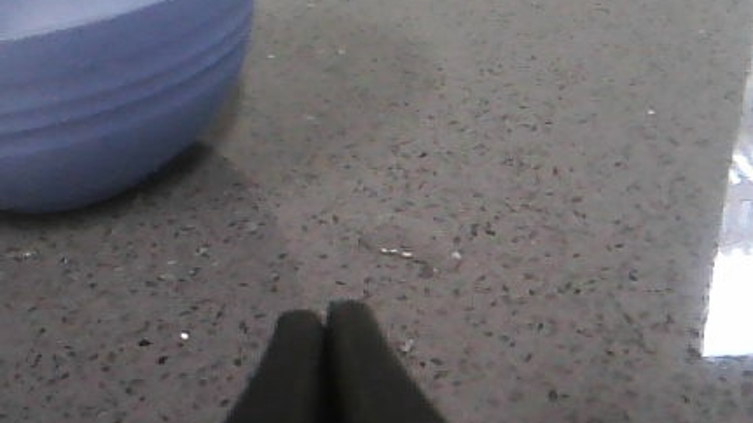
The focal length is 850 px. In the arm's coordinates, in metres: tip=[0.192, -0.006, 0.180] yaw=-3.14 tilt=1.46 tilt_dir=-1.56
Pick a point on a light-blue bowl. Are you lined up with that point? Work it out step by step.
Light-blue bowl: pixel (16, 42)
Going straight down, the gripper lands: below the picture
Offset right in the picture ≈ -0.071 m
Offset up in the picture ≈ 0.101 m
Picture right, in the arm's axes = (cos(yaw), sin(yaw)) = (cos(-3.14), sin(-3.14)) = (-1.000, -0.002)
Picture up, in the arm's axes = (-sin(yaw), cos(yaw)) = (0.002, -1.000)
Move = offset right × picture right + offset up × picture up = -0.071 × (-1.000, -0.002) + 0.101 × (0.002, -1.000) = (0.071, -0.101) m
New position = tip + move = (0.192, -0.006) + (0.071, -0.101) = (0.263, -0.107) m
Distance to move = √(0.071² + (-0.101)²) = 0.123 m
Lined up (within 0.02 m)? 0.123 ≥ 0.02, so no
